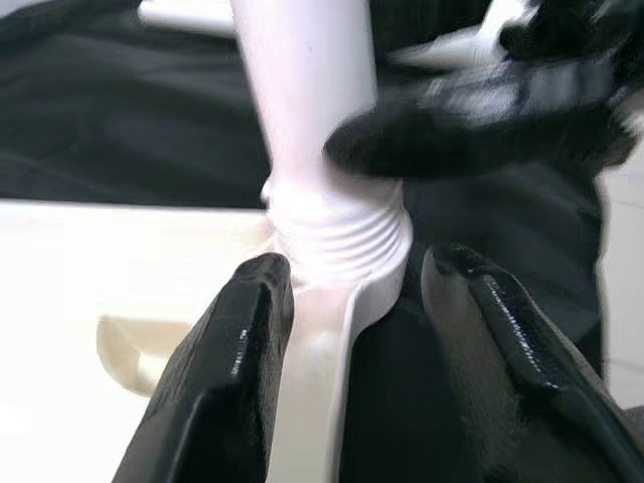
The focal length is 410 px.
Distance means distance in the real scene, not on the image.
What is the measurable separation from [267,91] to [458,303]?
8.1 centimetres

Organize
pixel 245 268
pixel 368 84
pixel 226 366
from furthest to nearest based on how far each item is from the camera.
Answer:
1. pixel 368 84
2. pixel 245 268
3. pixel 226 366

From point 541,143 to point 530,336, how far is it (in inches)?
2.41

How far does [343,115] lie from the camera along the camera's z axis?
4.74 inches

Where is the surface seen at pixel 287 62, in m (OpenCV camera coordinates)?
(-0.011, -0.049, 0.112)

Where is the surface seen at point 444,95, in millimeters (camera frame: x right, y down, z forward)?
(29, -36, 101)

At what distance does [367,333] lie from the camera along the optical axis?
0.162 meters

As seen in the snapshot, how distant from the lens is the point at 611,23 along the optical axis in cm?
10.4

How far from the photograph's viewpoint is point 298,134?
124mm

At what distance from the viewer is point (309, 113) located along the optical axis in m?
0.119

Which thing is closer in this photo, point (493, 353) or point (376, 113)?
point (493, 353)

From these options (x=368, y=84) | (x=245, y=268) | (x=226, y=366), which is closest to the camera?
(x=226, y=366)

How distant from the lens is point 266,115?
12.7cm

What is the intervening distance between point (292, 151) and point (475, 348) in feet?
0.271

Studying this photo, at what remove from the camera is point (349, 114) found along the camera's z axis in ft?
0.396

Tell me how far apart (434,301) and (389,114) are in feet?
0.161

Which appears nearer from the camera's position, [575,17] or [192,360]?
[192,360]

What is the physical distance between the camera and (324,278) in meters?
0.156

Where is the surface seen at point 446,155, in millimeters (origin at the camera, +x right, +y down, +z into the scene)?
(30, -21, 103)

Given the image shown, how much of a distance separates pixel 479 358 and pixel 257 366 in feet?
0.122

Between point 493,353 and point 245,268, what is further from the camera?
point 245,268

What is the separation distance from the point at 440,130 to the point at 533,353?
59 millimetres

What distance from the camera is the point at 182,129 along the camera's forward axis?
0.971ft
